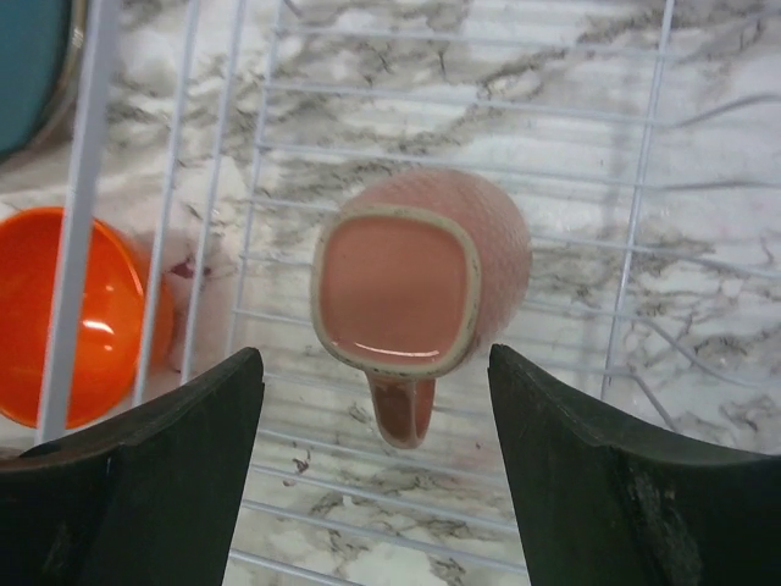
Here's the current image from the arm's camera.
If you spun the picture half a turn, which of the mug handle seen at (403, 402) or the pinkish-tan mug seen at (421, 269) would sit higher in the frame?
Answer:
The mug handle
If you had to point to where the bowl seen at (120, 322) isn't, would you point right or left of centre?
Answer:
Right
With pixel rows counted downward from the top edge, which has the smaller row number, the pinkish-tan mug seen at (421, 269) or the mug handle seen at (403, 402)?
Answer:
The pinkish-tan mug
